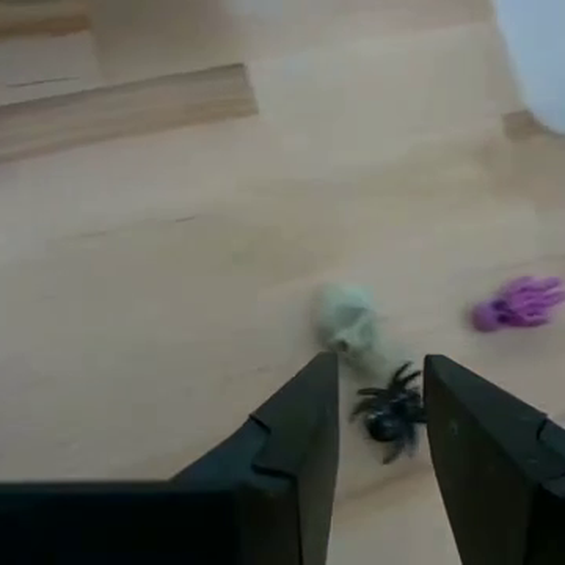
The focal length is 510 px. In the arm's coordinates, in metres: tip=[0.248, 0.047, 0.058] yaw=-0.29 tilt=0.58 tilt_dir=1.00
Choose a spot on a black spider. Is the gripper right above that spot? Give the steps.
Black spider: at (390, 416)
Going straight down, the gripper lands at: (331, 382)
Offset right in the image ≈ 0.020 m
Offset up in the image ≈ -0.012 m
Image right, in the arm's axes = (cos(yaw), sin(yaw)) = (cos(-0.29), sin(-0.29)) = (0.958, -0.286)
Image up, in the arm's axes = (-sin(yaw), cos(yaw)) = (0.286, 0.958)
Move = offset right × image right + offset up × image up = 0.020 × (0.958, -0.286) + (-0.012) × (0.286, 0.958) = (0.016, -0.017) m
Goal = tip + move = (0.248, 0.047) + (0.016, -0.017) = (0.264, 0.030) m
Length of the move = √(0.016² + (-0.017)²) = 0.023 m
Lined up (within 0.02 m)? 0.023 ≥ 0.02, so no
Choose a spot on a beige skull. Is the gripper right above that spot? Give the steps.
Beige skull: at (346, 320)
Going straight down, the gripper lands at: (331, 382)
Offset right in the image ≈ 0.005 m
Offset up in the image ≈ 0.021 m
Image right, in the arm's axes = (cos(yaw), sin(yaw)) = (cos(-0.29), sin(-0.29)) = (0.958, -0.286)
Image up, in the arm's axes = (-sin(yaw), cos(yaw)) = (0.286, 0.958)
Move = offset right × image right + offset up × image up = 0.005 × (0.958, -0.286) + 0.021 × (0.286, 0.958) = (0.011, 0.019) m
Goal = tip + move = (0.248, 0.047) + (0.011, 0.019) = (0.259, 0.066) m
Length of the move = √(0.011² + 0.019²) = 0.022 m
Lined up (within 0.02 m)? 0.022 ≥ 0.02, so no
